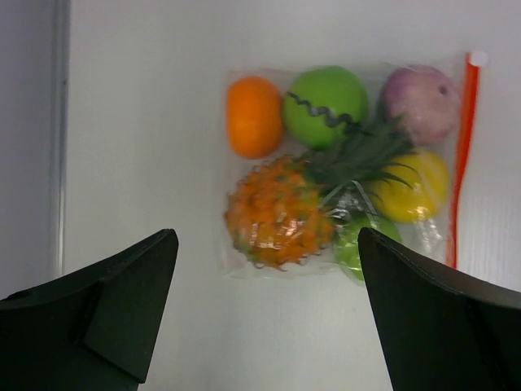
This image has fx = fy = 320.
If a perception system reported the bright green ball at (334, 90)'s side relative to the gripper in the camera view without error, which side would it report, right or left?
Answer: right
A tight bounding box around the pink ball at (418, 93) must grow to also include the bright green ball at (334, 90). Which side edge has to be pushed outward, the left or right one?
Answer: left
